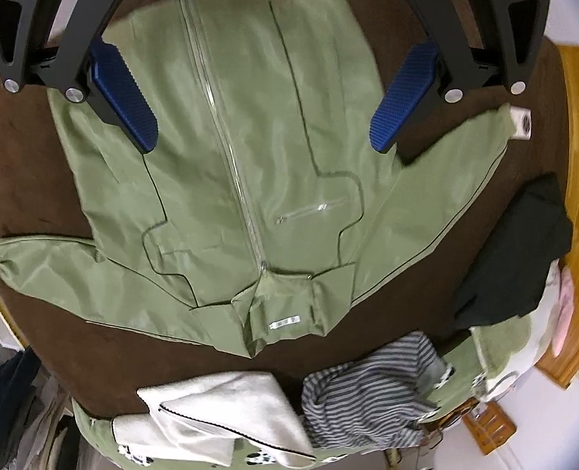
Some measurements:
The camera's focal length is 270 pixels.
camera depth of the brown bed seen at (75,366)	471 mm
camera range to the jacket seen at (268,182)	393 mm
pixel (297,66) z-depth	318 mm
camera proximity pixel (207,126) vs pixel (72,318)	Pixel (207,126)
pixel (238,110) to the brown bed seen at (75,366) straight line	753 mm
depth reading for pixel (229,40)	283 mm
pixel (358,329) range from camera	580 mm
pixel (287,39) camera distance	297 mm
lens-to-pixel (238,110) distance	334 mm
